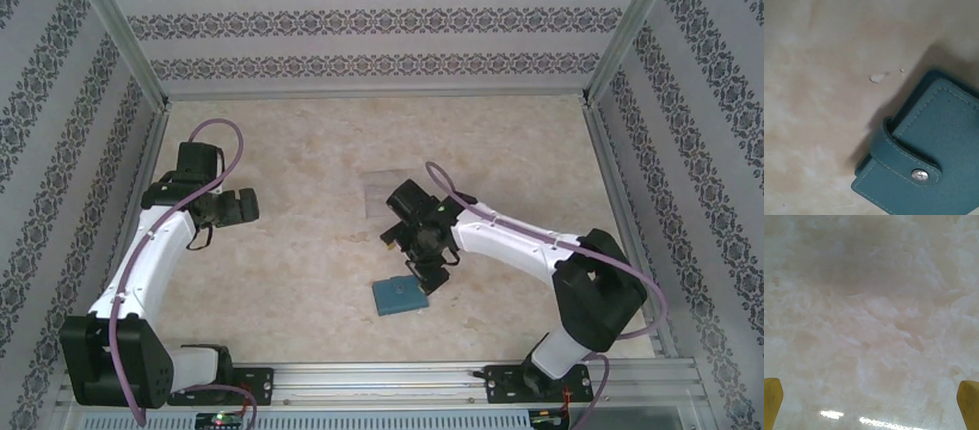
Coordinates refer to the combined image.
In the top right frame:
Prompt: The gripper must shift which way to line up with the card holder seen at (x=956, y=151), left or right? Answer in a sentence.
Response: For alignment with the card holder seen at (x=956, y=151), the direction of travel is right.

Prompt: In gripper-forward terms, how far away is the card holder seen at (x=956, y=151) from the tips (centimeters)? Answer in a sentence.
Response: The along-axis distance from the fingertips to the card holder seen at (x=956, y=151) works out to 3.3 centimeters.

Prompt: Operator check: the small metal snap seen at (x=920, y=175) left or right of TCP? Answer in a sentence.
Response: The lateral correction needed for the small metal snap seen at (x=920, y=175) is to the right.

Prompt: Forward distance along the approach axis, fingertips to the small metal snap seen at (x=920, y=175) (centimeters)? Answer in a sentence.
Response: Only counting the approach direction, the small metal snap seen at (x=920, y=175) is forward of the fingertip plane by 3.5 centimeters.

